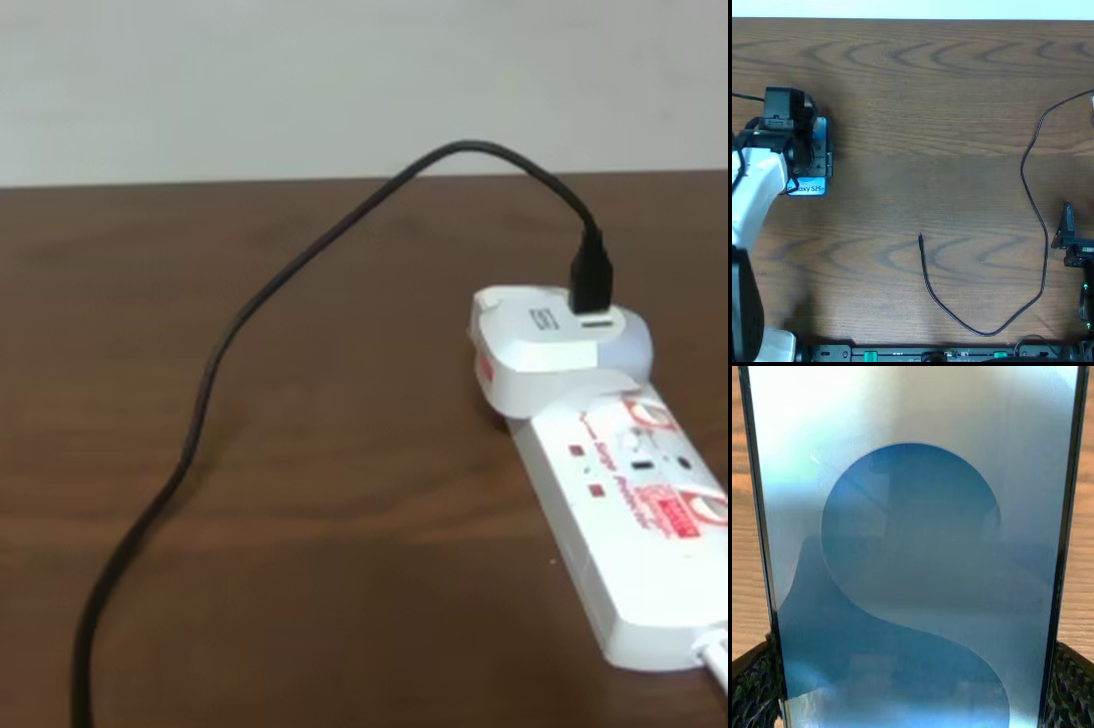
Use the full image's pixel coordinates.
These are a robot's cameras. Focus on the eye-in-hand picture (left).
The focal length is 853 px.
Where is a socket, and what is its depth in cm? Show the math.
Position in the image: (637, 512)
Endpoints: (566, 562), (726, 495)
Size in pixels = sqrt((726 - 566)**2 + (562 - 495)**2) = 173 px
Real size ~ 6.5 cm
Depth = focal length * real size / size in pixels = 853 * 6.5 / 173 = 32.0 cm
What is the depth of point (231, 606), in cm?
29.8
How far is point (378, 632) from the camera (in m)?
0.289
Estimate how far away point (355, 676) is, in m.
0.274
